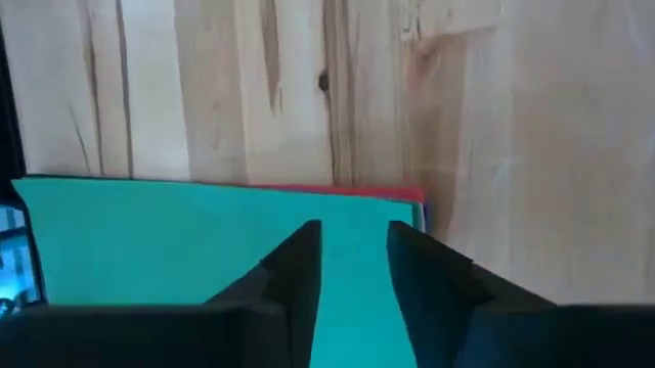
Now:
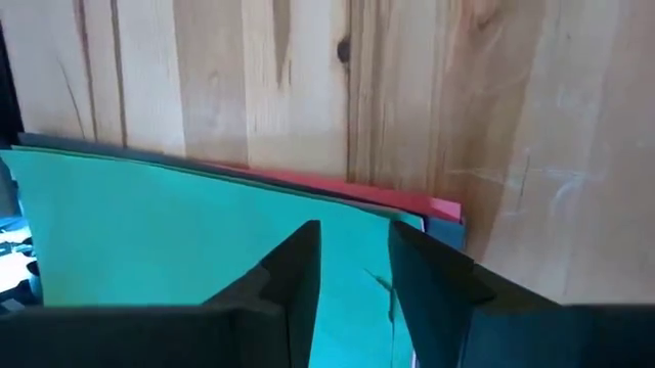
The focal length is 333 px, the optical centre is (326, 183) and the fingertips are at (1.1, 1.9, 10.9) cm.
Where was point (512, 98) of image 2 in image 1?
[453, 109]
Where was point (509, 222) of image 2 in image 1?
[463, 202]
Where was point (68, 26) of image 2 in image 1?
[79, 76]
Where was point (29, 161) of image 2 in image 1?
[38, 187]
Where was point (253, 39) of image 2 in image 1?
[249, 77]
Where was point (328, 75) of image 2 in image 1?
[312, 100]
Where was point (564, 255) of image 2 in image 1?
[506, 223]
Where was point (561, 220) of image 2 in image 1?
[500, 196]
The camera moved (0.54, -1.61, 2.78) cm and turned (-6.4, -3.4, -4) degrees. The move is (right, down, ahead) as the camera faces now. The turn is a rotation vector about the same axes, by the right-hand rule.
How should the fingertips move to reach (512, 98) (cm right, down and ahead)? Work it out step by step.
Match in image 1: (453, 109)
Lens distortion: small
With the camera's turn undone = (453, 109) rotated by (6.4, 3.4, 4) degrees = (487, 77)
Shift in x = 487 - 512 = -25 px
Pixels from centre = 487 - 326 = 161 px
Depth = (focal length * move right - pixels from centre * move ahead) / shift = (333 * 0.54 - 161 * 2.78) / (-25) = (179.82 - 447.58) / (-25) = -267.76 / (-25) = 10.7 cm
Right of the camera = (x - centre x) * depth / focal length = (512 - 326) * 10.7 / 333 = 6.0 cm
Down from the camera = (y - centre y) * depth / focal length = (98 - 183) * 10.7 / 333 = -2.7 cm
Offset = (right, down, depth) - fingertips = (6.0, -2.7, 10.7) - (1.1, 1.9, 10.9) = (4.9, -4.6, -0.2) cm
Between the fingers? no
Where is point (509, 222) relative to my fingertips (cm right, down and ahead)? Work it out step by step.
Match in image 1: (463, 202)
Lens distortion: small
With the camera's turn undone = (463, 202) rotated by (6.4, 3.4, 4) degrees = (486, 175)
Shift in y = 175 - 222 = -47 px
Pixels from centre = 175 - 183 = -8 px
Depth = (focal length * move down - pixels from centre * move ahead) / shift = (333 * (-1.61) - (-8) * 2.78) / (-47) = (-536.13 - (-22.24)) / (-47) = -513.89 / (-47) = 10.9 cm
Right of the camera = (x - centre x) * depth / focal length = (509 - 326) * 10.9 / 333 = 6.0 cm
Down from the camera = (y - centre y) * depth / focal length = (222 - 183) * 10.9 / 333 = 1.3 cm
Offset = (right, down, depth) - fingertips = (6.0, 1.3, 10.9) - (1.1, 1.9, 10.9) = (4.9, -0.6, 0.0) cm
Between the fingers? maybe
